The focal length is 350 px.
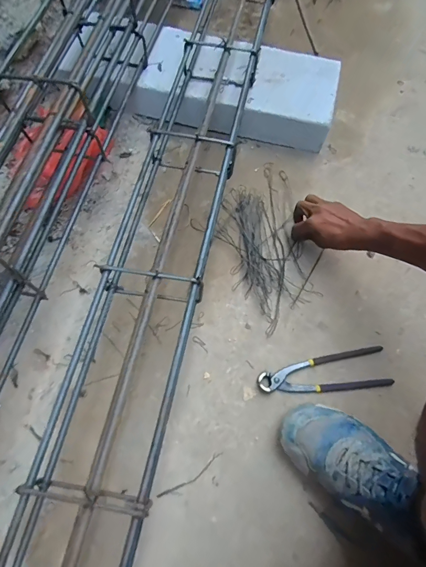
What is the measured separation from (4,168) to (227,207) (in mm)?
428

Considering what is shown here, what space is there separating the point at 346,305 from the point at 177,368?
0.337 meters

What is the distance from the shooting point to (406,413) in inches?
21.31

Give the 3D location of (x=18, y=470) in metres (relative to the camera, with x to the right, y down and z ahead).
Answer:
(-0.284, 0.274, 0.505)

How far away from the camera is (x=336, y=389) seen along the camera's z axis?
555 mm

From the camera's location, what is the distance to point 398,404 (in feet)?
1.797

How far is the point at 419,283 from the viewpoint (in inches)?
24.87

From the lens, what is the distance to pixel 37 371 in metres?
0.559

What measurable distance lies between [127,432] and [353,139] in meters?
0.722

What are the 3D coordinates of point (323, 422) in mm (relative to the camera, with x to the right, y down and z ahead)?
(155, 195, 486)

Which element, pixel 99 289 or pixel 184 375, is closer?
pixel 99 289

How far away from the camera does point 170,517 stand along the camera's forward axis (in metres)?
0.482

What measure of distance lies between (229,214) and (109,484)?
48.2cm

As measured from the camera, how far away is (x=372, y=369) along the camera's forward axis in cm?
56.9

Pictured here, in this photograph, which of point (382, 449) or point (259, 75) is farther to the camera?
point (259, 75)

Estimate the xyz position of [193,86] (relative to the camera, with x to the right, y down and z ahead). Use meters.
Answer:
(-0.039, -0.392, 0.688)

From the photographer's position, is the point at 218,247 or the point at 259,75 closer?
the point at 218,247

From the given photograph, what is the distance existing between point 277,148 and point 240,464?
60.7cm

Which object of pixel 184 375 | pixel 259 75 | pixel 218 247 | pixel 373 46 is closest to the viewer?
pixel 184 375

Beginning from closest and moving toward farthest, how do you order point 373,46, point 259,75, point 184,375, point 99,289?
point 99,289, point 184,375, point 259,75, point 373,46

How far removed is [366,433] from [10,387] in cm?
54.0

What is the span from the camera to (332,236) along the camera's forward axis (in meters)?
0.560

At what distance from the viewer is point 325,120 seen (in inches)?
26.42
